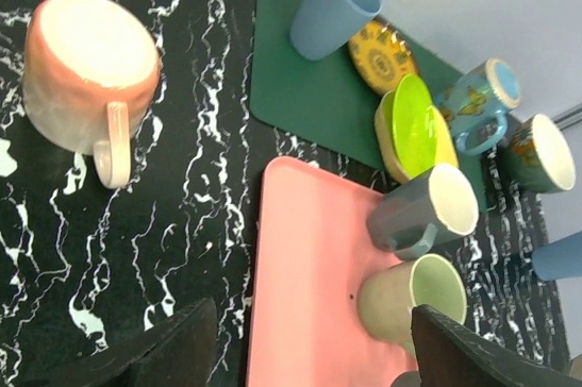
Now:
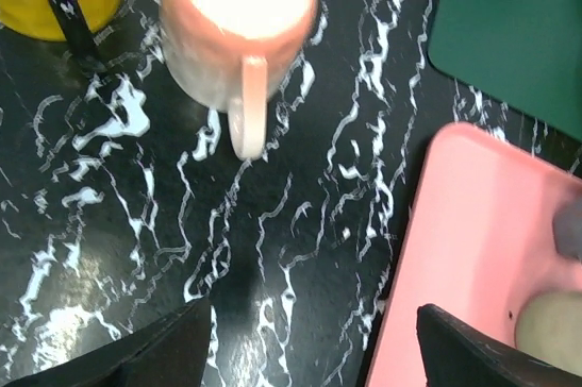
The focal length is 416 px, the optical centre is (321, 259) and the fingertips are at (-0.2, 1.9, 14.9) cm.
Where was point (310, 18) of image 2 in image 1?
[156, 77]
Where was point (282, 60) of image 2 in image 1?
[138, 107]
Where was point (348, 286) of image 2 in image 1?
[218, 288]
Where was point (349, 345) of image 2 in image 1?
[228, 336]
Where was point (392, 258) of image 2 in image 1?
[250, 262]
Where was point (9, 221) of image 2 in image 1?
out of view
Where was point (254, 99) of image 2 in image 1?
[120, 137]
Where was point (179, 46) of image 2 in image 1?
[47, 98]
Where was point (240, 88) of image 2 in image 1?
[106, 129]
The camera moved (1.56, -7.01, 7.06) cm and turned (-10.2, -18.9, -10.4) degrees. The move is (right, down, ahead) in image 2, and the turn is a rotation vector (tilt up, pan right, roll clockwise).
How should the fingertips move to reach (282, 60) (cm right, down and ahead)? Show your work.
In image 1: (138, 107)
Lens distortion: small
Without the rotation = (138, 107) rotated by (10.2, 18.9, 10.4) degrees = (313, 12)
Disparity in y = 12 - 60 = -48 px
Pixels from centre = 12 - 259 = -247 px
Depth = (focal length · move down - pixels from centre · move ahead) / disparity = (416 · (-7.01) - (-247) · 7.06) / (-48) = (-2916.16 - (-1743.82)) / (-48) = -1172.34 / (-48) = 24.4 cm
Right of the camera = (x - centre x) · depth / focal length = (282 - 321) · 24.4 / 416 = -2.3 cm
Down from the camera = (y - centre y) · depth / focal length = (60 - 259) · 24.4 / 416 = -11.7 cm
From the fingertips = (right, down, depth) - fingertips = (-2.3, -11.7, 24.4) - (-0.2, 1.9, 14.9) = (-2.1, -13.6, 9.5) cm
Is that point where the fingertips would close? no
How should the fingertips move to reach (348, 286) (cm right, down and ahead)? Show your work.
In image 1: (218, 288)
Lens distortion: small
Without the rotation = (218, 288) rotated by (10.2, 18.9, 10.4) degrees = (360, 207)
Disparity in y = 207 - 286 = -79 px
Pixels from centre = 207 - 259 = -52 px
Depth = (focal length · move down - pixels from centre · move ahead) / disparity = (416 · (-7.01) - (-52) · 7.06) / (-79) = (-2916.16 - (-367.12)) / (-79) = -2549.04 / (-79) = 32.3 cm
Right of the camera = (x - centre x) · depth / focal length = (348 - 321) · 32.3 / 416 = 2.1 cm
Down from the camera = (y - centre y) · depth / focal length = (286 - 259) · 32.3 / 416 = 2.1 cm
From the fingertips = (right, down, depth) - fingertips = (2.1, 2.1, 32.3) - (-0.2, 1.9, 14.9) = (2.3, 0.2, 17.4) cm
Is that point where the fingertips would close? no
